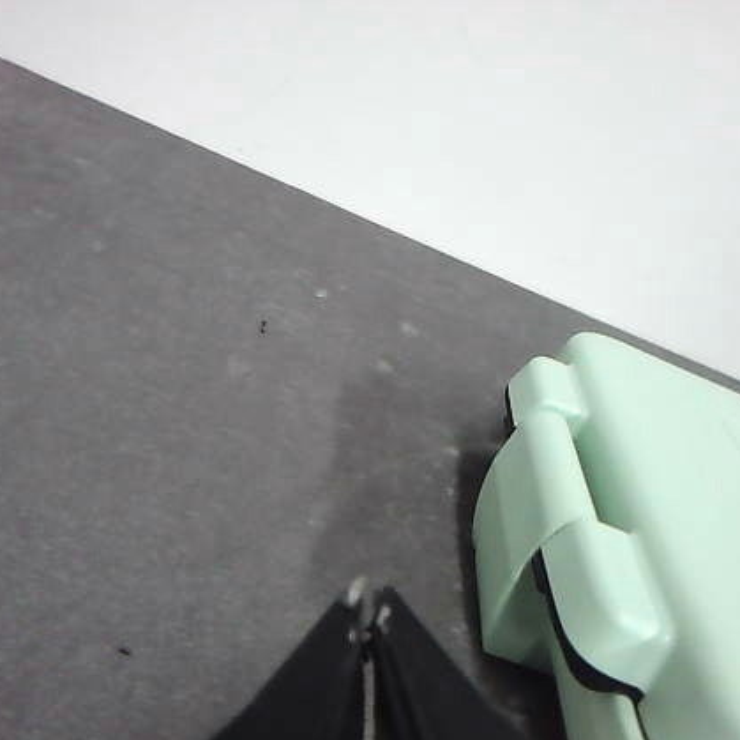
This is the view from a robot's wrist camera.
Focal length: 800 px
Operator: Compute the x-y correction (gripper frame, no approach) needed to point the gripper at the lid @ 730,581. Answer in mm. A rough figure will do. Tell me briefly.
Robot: Shift 113 mm right and 65 mm down.
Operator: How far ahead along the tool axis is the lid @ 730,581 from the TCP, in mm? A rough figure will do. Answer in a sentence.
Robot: Along where the gripper points, the separation between its tips and the lid @ 730,581 is 116 mm.
